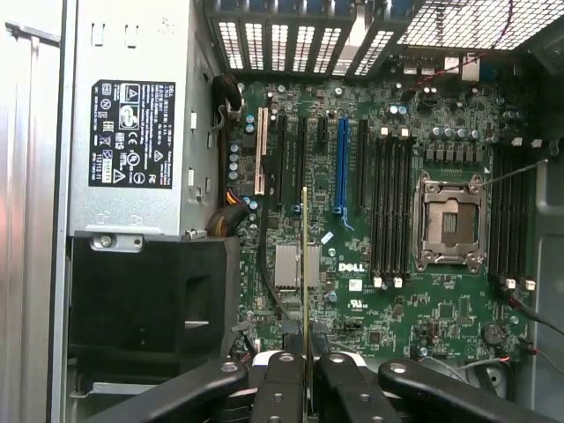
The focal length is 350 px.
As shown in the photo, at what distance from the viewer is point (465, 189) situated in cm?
35.7

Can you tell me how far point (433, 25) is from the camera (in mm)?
287

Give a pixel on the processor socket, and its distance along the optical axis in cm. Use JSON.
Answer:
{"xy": [451, 219], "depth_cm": 35.7}

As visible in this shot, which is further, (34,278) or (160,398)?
(34,278)

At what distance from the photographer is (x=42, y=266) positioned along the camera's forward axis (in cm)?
35.9

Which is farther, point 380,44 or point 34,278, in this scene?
point 34,278

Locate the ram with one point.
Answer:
(304,255)

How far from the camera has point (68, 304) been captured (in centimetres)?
21.0

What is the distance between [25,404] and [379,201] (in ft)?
1.38

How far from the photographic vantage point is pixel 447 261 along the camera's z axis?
35.4cm

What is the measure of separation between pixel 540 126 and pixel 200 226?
361 mm

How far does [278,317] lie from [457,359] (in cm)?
19.4

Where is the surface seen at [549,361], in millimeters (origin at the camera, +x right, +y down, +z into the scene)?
(266, 144, 340)

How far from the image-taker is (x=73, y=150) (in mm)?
206

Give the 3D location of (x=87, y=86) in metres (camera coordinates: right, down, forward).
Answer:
(-0.116, -0.078, 0.206)

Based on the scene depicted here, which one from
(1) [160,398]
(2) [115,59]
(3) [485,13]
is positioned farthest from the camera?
(3) [485,13]

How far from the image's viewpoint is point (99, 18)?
0.21 metres

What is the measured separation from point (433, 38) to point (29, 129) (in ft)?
1.34

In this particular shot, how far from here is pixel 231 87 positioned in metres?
0.29
